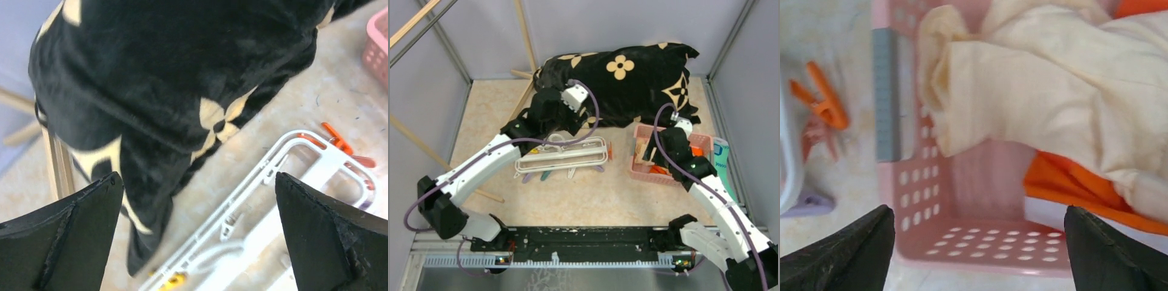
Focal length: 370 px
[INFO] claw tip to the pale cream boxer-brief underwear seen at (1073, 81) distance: 0.124 meters
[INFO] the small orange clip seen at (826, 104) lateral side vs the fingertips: left
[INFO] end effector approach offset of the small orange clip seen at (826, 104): 0.152 meters
